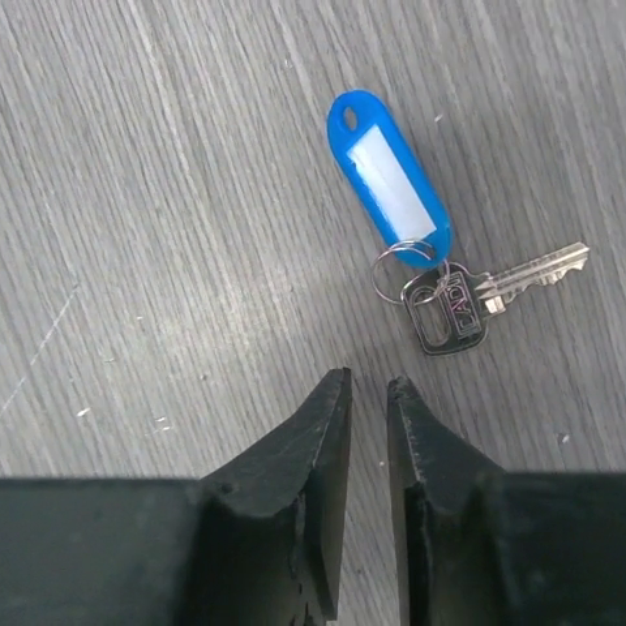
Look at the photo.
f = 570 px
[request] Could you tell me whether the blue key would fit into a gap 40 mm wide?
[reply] Yes
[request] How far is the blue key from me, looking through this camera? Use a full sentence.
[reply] From the lens, the blue key is about 139 mm away.
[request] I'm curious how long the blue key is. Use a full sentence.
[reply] The overall length of the blue key works out to 48 mm.
